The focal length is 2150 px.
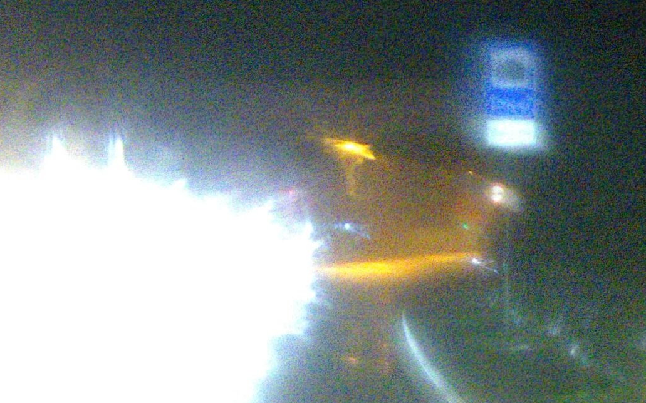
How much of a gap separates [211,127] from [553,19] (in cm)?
5317

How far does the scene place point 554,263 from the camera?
25.7 m

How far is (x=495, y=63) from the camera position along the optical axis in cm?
2577

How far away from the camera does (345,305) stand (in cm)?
2594

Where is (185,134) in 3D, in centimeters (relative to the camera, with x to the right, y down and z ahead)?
(-495, -239, 7701)

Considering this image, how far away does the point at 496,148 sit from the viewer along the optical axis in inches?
1016

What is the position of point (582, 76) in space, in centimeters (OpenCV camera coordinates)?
(308, -148, 2571)

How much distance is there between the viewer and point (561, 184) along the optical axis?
2571cm

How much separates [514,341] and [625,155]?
8.47ft

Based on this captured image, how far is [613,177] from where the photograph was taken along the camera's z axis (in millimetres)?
25270

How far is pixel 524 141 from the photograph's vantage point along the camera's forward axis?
84.5 ft

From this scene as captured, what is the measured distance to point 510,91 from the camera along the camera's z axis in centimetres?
2572

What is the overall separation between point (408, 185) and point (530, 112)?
1.69 m

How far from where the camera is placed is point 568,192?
25.7 metres

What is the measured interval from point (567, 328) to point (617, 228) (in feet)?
4.47

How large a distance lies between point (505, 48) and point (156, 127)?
53735mm

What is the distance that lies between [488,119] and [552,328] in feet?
8.63

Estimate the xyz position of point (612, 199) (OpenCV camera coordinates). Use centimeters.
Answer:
(342, -3, 2562)
